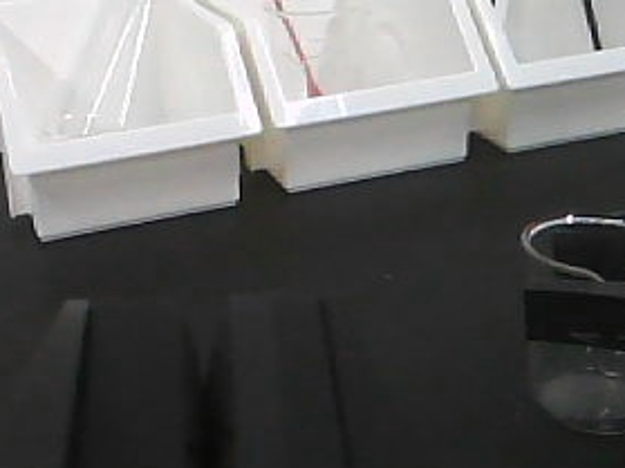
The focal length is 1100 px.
depth at the white bins located at 375,137 (centimetres): 72.5
point 220,99 camera range (centimetres): 69.4
point 175,81 observed depth (centimetres): 77.5
camera-to-point 612,63 distance (centimetres): 75.2
depth to point 359,375 (centimetres): 10.0
point 473,195 camera distance (centimetres): 70.3
point 361,234 camera depth (centimetres): 66.0
depth of point 601,442 (centimetres): 46.4
